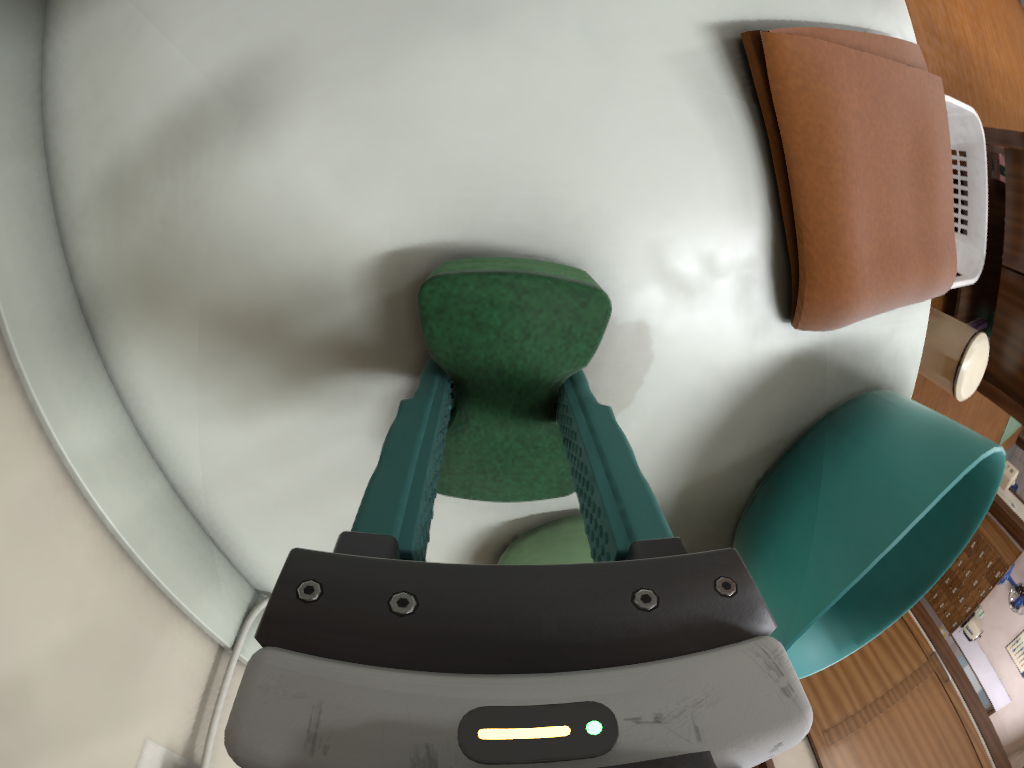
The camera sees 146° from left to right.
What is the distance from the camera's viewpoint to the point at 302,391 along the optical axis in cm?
17.5

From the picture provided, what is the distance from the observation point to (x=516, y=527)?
220 millimetres

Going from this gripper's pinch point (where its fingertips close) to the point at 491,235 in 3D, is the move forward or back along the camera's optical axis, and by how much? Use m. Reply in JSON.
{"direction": "back", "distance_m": 0.019}

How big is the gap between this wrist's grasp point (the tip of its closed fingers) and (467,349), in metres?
0.035

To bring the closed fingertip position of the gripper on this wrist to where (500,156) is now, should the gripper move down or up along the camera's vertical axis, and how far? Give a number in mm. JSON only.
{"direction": "up", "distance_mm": 83}

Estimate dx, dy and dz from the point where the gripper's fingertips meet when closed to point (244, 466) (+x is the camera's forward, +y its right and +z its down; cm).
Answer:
(2.7, -15.3, 5.1)

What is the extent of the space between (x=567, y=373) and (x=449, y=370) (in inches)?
1.66

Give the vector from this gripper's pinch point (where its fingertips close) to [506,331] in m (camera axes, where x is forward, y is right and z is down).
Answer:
(-0.035, 0.002, -0.015)

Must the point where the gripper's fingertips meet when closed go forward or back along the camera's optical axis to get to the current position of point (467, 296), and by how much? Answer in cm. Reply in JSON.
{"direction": "back", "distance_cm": 4.1}

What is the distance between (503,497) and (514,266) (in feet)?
0.309

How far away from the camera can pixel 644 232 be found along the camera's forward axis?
150 mm

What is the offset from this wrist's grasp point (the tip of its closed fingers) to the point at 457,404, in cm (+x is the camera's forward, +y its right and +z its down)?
(-1.9, -1.7, 1.0)

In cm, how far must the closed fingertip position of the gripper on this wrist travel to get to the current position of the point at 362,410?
7.0

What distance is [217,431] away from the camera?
0.184 m

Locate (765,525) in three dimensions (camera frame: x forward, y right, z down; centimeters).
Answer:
(19.8, 15.3, 8.5)

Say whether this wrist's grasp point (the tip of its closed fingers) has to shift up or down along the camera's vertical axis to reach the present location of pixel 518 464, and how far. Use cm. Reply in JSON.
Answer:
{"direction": "down", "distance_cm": 3.5}

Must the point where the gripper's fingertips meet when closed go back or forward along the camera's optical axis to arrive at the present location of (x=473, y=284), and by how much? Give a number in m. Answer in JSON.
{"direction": "back", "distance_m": 0.043}

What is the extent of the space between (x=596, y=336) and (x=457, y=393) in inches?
2.14

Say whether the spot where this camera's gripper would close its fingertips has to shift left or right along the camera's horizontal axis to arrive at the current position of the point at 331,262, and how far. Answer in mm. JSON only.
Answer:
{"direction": "left", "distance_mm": 71}

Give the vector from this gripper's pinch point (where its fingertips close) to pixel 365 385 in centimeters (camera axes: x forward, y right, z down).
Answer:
(0.7, -6.3, 0.3)
